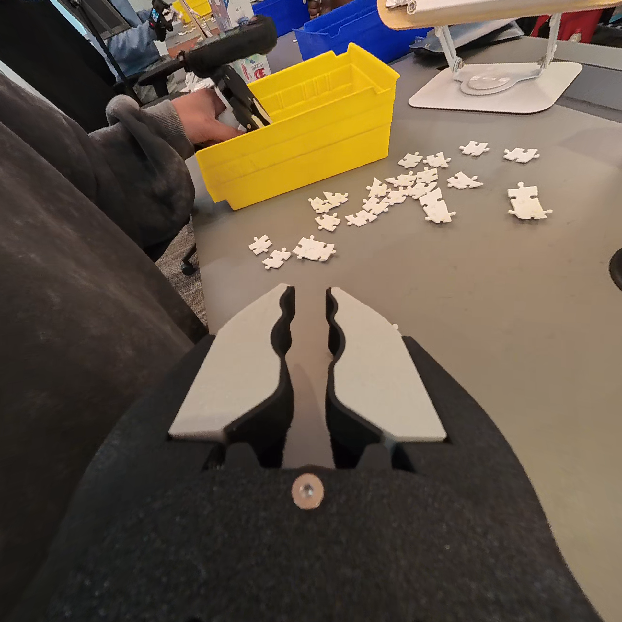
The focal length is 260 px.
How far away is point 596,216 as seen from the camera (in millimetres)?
267

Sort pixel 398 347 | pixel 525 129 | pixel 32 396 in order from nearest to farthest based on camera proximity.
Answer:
pixel 398 347 < pixel 32 396 < pixel 525 129

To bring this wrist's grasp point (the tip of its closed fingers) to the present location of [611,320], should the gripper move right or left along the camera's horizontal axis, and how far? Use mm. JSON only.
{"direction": "right", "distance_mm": 244}

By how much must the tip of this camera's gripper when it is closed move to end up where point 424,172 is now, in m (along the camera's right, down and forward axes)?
(0.161, -0.186, 0.226)

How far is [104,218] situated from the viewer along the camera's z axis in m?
0.262

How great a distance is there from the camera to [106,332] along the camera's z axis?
0.196 metres

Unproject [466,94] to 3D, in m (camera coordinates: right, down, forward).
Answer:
(0.272, -0.378, 0.455)

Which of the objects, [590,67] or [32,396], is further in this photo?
[590,67]

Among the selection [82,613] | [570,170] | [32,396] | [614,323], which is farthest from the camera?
[570,170]

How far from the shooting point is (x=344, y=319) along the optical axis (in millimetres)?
101

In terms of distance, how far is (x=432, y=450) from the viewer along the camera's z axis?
60 millimetres

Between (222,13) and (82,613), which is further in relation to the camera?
(222,13)

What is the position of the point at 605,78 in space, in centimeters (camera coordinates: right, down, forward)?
(44.0, -34.6, 38.9)

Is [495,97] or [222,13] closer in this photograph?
[495,97]

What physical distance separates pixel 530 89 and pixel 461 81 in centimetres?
11.9

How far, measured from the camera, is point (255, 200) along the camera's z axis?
426 millimetres

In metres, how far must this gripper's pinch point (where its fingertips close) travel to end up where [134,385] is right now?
0.175

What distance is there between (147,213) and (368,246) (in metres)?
0.319

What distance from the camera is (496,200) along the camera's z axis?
312 mm

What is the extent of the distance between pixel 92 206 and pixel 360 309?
29.2 centimetres

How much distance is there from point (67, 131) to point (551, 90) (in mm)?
669

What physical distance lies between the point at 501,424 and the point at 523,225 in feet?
0.717

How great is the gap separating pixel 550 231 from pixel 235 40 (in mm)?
433

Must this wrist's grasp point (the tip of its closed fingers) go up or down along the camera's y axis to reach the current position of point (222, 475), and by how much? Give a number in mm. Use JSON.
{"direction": "down", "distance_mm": 43}

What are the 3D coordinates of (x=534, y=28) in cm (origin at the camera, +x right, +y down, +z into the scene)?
(92.2, -116.6, 107.8)

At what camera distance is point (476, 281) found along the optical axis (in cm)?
26.0

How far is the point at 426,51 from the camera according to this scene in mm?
545
